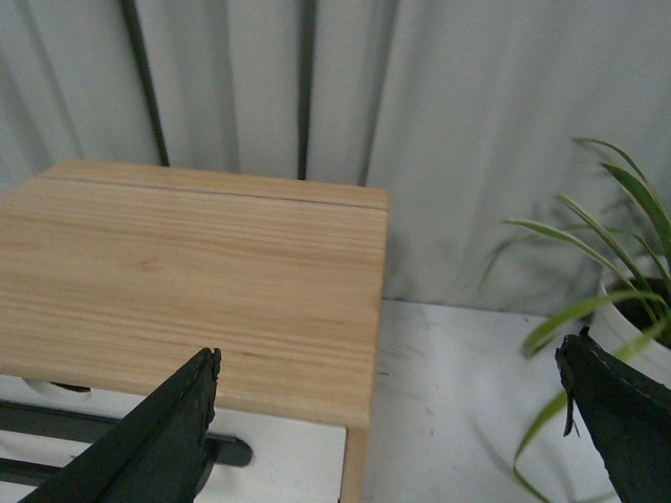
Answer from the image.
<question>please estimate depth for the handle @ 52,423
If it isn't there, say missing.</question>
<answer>approximately 9.7 inches</answer>
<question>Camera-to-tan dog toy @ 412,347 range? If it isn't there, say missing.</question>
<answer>missing</answer>
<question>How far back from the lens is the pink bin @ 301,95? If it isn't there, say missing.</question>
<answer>missing</answer>
